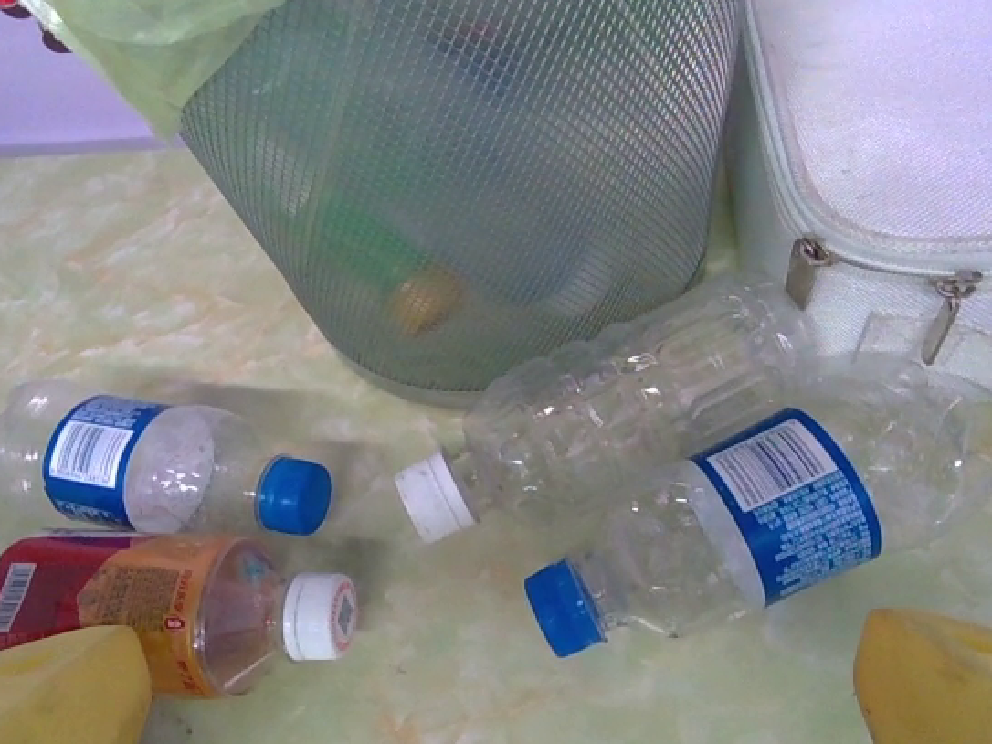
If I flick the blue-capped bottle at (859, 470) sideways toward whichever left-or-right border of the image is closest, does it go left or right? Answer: Right
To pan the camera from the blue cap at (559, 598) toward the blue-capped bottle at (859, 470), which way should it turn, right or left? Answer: Right
